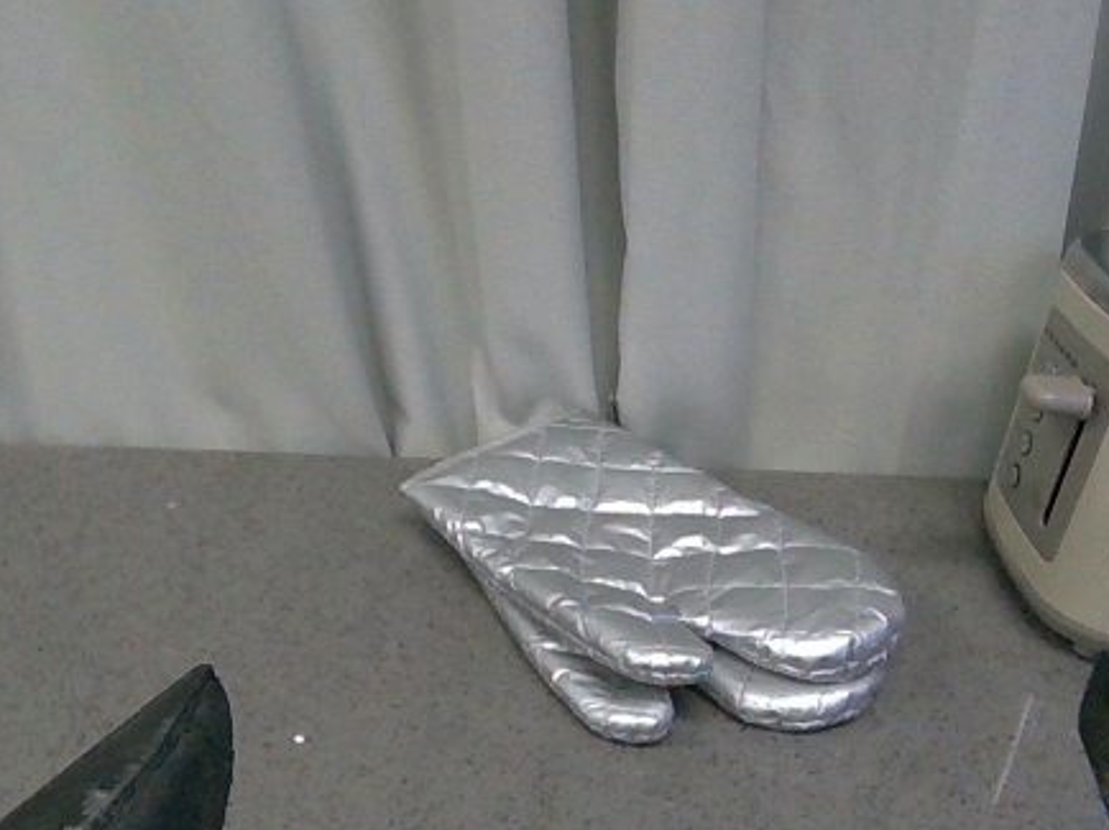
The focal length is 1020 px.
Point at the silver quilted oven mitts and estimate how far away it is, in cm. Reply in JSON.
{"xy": [652, 575], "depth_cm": 54.3}
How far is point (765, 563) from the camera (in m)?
0.532
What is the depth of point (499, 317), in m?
0.630
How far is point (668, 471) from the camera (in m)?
0.611
